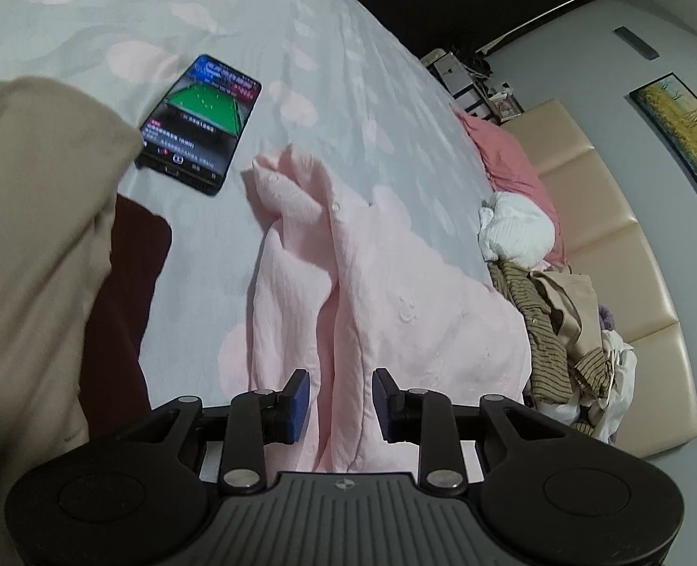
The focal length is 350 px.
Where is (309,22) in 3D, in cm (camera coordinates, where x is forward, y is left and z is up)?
(52.5, 7.5, 50.6)

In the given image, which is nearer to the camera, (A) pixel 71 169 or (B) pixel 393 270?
(A) pixel 71 169

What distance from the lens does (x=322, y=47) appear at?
506 millimetres

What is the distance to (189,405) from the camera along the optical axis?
8.7cm

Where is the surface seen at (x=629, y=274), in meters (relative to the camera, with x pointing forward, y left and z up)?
(1.059, -1.143, 0.046)

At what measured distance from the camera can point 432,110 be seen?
3.059 ft

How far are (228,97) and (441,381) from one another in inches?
12.06

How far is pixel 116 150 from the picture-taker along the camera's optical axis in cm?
8.9

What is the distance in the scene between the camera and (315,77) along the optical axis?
428 mm

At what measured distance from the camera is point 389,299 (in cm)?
23.2

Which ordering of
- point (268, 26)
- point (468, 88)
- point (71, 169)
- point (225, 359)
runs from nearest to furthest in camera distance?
point (71, 169), point (225, 359), point (268, 26), point (468, 88)

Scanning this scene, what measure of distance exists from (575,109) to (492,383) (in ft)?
6.146

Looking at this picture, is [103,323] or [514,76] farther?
[514,76]

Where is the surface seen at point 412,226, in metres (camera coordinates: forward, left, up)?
(0.451, -0.084, 0.075)

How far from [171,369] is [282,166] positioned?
0.555ft

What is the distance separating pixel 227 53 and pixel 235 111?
0.402 feet

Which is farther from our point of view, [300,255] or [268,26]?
[268,26]

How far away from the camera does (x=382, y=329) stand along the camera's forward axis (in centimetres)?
21.8

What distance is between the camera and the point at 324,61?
1.586 ft

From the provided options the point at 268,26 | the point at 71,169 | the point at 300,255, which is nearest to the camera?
the point at 71,169

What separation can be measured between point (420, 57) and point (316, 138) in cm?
218.6

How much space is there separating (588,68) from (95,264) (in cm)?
235.4

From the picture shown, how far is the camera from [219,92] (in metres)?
0.250
